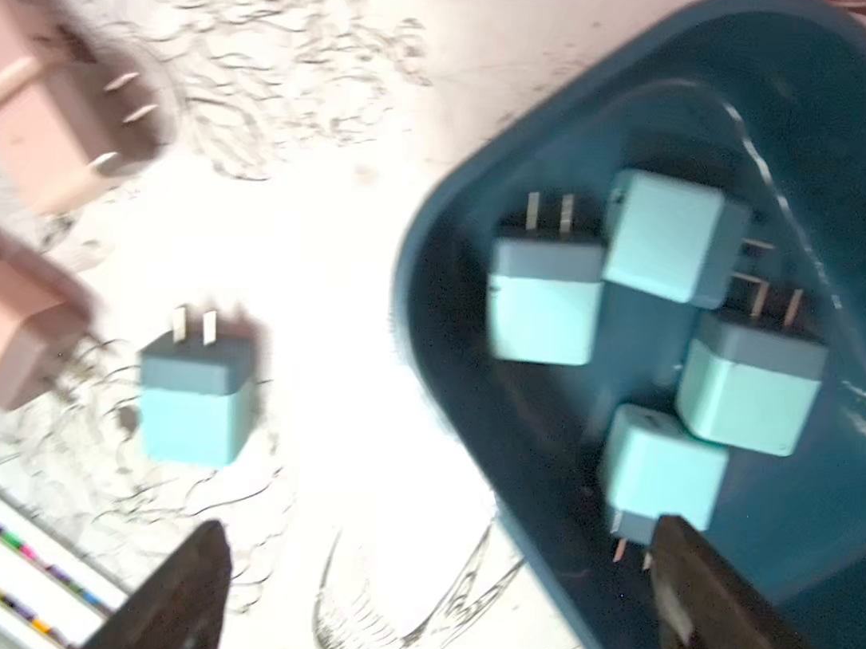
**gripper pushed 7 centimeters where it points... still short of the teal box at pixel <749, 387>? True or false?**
True

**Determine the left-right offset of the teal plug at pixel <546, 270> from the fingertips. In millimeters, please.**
Right by 37 millimeters

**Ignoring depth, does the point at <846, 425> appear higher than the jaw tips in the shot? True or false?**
True

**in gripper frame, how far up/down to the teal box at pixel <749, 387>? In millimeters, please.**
Down by 50 millimeters

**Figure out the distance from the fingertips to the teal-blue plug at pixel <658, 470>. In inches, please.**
5.9 inches

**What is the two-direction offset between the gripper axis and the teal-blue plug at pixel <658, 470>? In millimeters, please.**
Right by 85 millimeters, down by 82 millimeters

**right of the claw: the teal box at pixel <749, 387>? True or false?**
True

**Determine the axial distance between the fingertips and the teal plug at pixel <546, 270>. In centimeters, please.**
11.3 centimeters

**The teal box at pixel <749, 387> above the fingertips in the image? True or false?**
True

